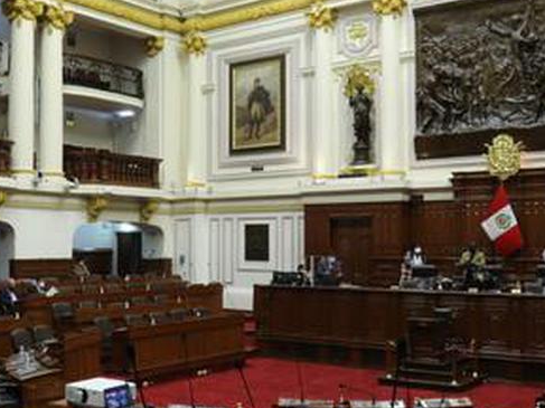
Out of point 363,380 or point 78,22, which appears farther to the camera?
point 78,22

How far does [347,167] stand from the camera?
15.5 metres

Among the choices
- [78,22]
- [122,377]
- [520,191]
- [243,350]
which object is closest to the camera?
[122,377]

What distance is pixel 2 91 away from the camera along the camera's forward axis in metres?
14.6

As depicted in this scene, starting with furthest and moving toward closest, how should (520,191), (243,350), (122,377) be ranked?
(520,191) > (243,350) > (122,377)

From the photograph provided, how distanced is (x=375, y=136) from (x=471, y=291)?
5.26 metres

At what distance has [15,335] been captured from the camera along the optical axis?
288 inches

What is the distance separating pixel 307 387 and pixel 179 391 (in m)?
1.64

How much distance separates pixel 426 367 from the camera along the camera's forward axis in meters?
9.74

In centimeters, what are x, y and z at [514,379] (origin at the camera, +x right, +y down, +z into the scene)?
(310, 227, 999)

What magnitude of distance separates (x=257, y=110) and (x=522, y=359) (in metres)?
8.79

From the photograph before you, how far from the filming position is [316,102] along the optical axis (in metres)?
16.0

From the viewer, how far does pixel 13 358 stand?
6.65 metres

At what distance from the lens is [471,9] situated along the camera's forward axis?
568 inches

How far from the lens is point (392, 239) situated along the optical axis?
14.5 m

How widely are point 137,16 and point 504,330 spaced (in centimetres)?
1076

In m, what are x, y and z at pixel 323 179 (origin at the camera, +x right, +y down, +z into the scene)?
(1.04, -0.50, 15.63)

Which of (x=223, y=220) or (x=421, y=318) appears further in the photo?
(x=223, y=220)

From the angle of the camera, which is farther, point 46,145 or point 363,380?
point 46,145

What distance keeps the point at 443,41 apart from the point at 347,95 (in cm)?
211

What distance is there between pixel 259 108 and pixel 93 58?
4.03 m

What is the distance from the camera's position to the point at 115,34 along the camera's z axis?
18.2 m

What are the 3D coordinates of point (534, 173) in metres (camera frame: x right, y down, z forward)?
(4.47, -0.51, 13.45)
